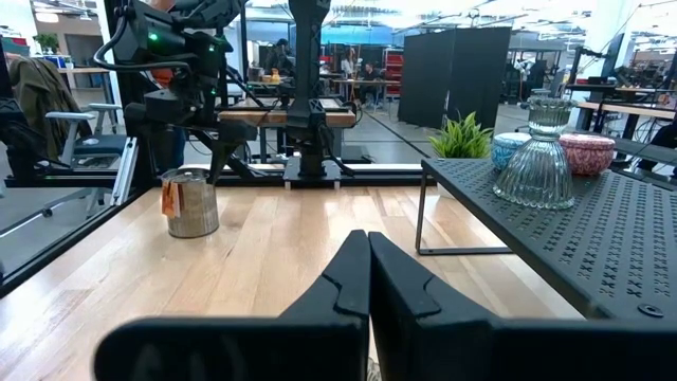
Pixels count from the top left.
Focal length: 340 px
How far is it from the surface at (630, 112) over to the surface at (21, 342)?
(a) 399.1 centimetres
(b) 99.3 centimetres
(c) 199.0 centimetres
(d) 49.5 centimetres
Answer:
a
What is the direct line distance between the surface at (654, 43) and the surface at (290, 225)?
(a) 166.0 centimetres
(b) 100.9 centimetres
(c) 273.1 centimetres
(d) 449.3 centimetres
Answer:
d
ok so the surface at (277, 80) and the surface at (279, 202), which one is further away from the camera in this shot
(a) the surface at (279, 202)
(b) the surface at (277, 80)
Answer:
b
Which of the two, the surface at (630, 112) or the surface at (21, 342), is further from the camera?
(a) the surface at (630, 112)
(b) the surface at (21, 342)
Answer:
a
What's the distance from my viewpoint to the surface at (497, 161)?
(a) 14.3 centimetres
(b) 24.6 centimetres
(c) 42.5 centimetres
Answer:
c
